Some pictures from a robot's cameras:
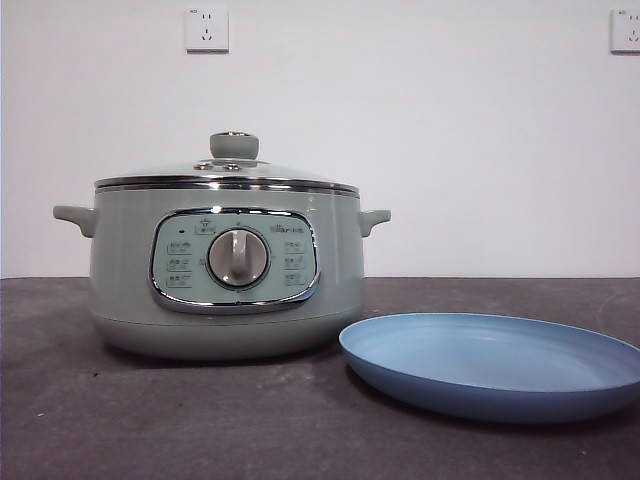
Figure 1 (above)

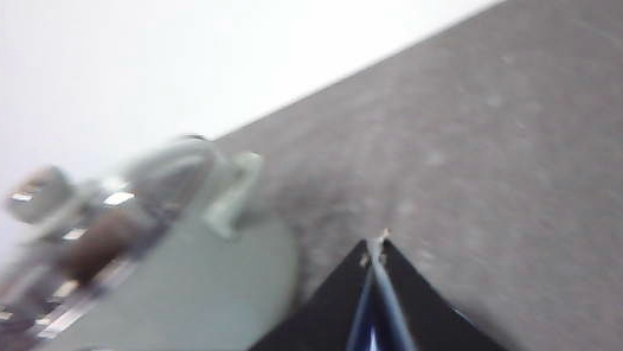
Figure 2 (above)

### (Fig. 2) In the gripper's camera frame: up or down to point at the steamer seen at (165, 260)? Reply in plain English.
Down, as the camera sees it.

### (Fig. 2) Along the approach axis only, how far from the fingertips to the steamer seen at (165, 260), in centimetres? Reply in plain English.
The steamer seen at (165, 260) is 17.7 cm ahead.

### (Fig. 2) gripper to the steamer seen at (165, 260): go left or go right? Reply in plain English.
Left, that's it.

